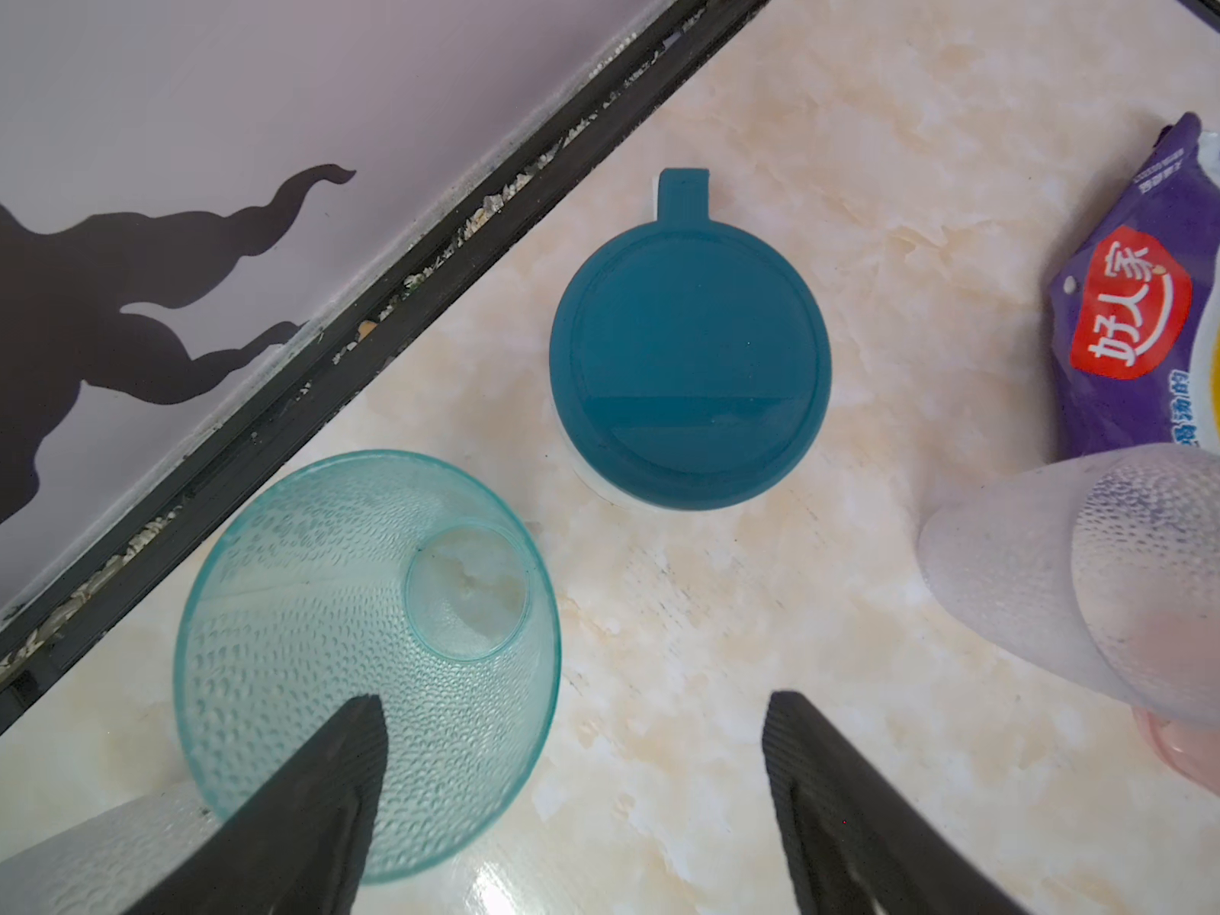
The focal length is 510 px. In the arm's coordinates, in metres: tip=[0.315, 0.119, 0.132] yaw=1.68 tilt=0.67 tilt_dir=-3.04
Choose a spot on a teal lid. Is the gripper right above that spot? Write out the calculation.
Teal lid: pixel (691, 348)
Going straight down, the gripper lands at: (562, 629)
Offset right in the image ≈ 0.037 m
Offset up in the image ≈ 0.084 m
Image right, in the arm's axes = (cos(yaw), sin(yaw)) = (cos(1.68), sin(1.68)) = (-0.109, 0.994)
Image up, in the arm's axes = (-sin(yaw), cos(yaw)) = (-0.994, -0.109)
Move = offset right × image right + offset up × image up = 0.037 × (-0.109, 0.994) + 0.084 × (-0.994, -0.109) = (-0.088, 0.028) m
Goal = tip + move = (0.315, 0.119) + (-0.088, 0.028) = (0.227, 0.147) m
Length of the move = √((-0.088)² + 0.028²) = 0.092 m
Lined up (within 0.02 m)? 0.092 ≥ 0.02, so no
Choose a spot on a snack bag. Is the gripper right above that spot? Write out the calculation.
Snack bag: pixel (1173, 293)
Going straight down, the gripper lands at: (562, 629)
Offset right in the image ≈ 0.281 m
Offset up in the image ≈ 0.135 m
Image right, in the arm's axes = (cos(yaw), sin(yaw)) = (cos(1.68), sin(1.68)) = (-0.109, 0.994)
Image up, in the arm's axes = (-sin(yaw), cos(yaw)) = (-0.994, -0.109)
Move = offset right × image right + offset up × image up = 0.281 × (-0.109, 0.994) + 0.135 × (-0.994, -0.109) = (-0.165, 0.265) m
Goal = tip + move = (0.315, 0.119) + (-0.165, 0.265) = (0.150, 0.384) m
Length of the move = √((-0.165)² + 0.265²) = 0.312 m
Lined up (within 0.02 m)? 0.312 ≥ 0.02, so no
